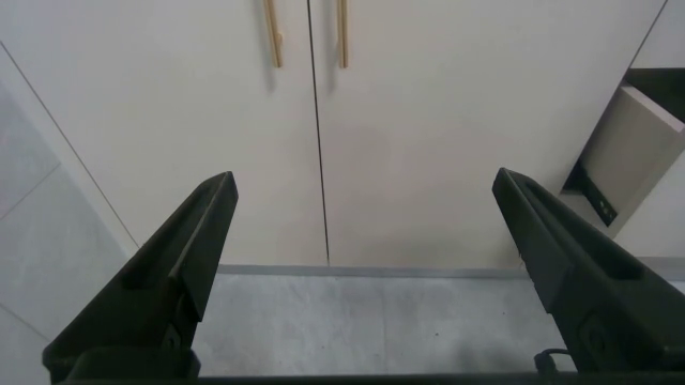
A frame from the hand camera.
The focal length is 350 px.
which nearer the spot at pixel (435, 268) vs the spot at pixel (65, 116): spot at pixel (65, 116)
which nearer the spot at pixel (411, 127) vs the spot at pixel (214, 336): spot at pixel (411, 127)
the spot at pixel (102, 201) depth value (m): 0.653
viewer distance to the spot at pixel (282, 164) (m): 0.573
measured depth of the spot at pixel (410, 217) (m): 0.648
